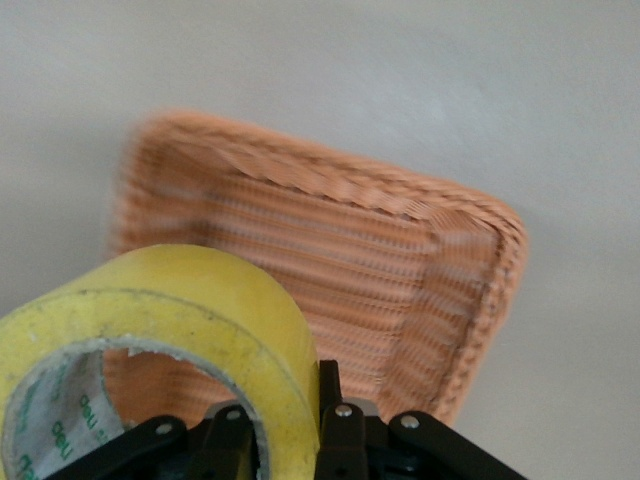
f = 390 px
Q: Let me know the depth of the spot at pixel x=421, y=449. Use centimeters.
A: It's 10 centimeters away.
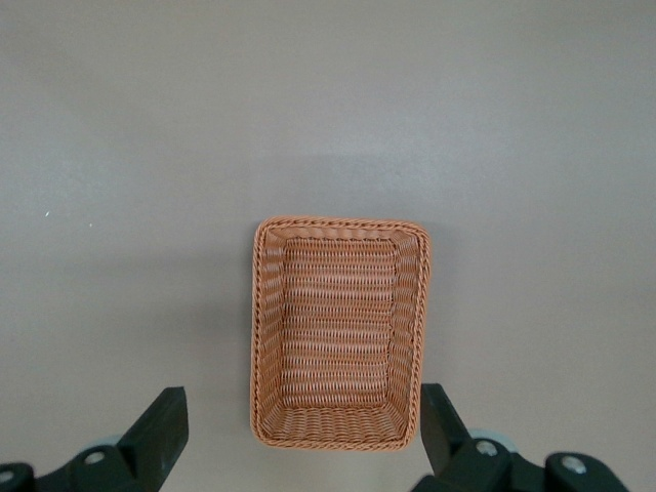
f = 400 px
Q: Let me know the depth of the spot at pixel x=285, y=218. Use centimeters.
A: It's 55 centimeters away.
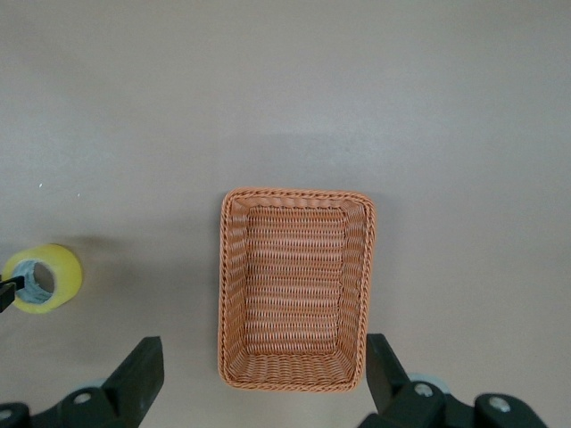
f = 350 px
Q: Let me know the depth of the spot at pixel x=374, y=75. Use centimeters.
A: It's 57 centimeters away.
